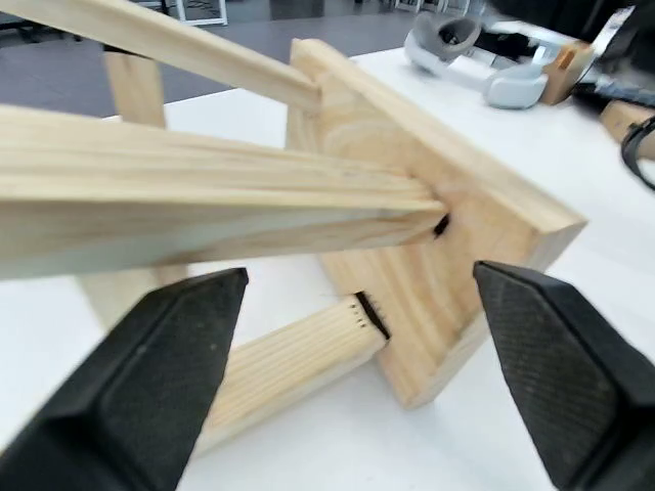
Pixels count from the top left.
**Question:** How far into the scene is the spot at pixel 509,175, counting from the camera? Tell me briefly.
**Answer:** 0.126 meters.

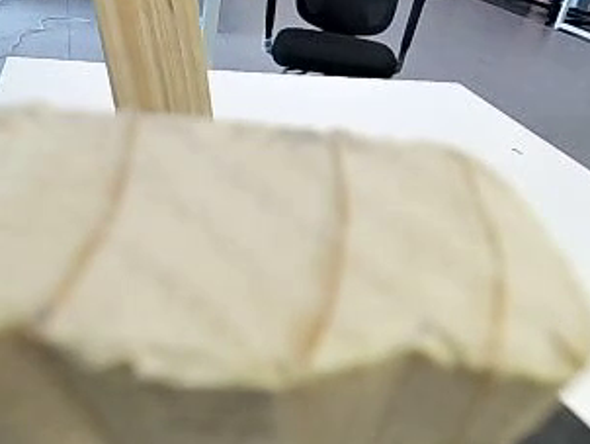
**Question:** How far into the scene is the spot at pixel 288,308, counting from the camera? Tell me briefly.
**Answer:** 0.045 meters.

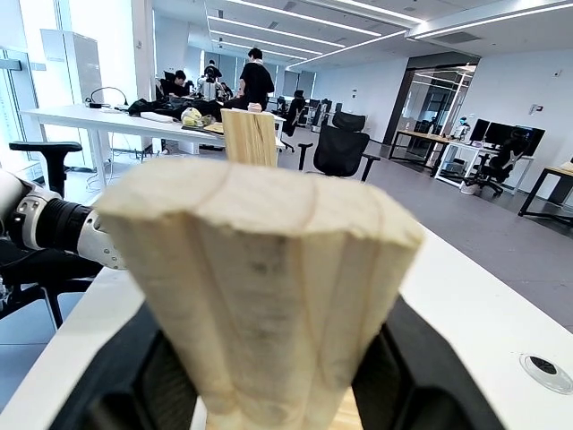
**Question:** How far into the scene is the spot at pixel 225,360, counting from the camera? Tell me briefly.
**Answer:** 0.063 meters.

